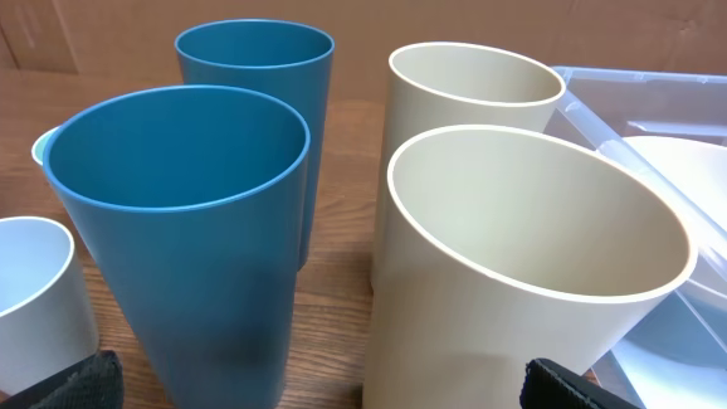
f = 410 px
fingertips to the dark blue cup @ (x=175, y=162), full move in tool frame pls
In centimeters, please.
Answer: 6.9 to the left; 1.7 up; 11.0 forward
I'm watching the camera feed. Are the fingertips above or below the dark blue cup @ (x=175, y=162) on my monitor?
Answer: below
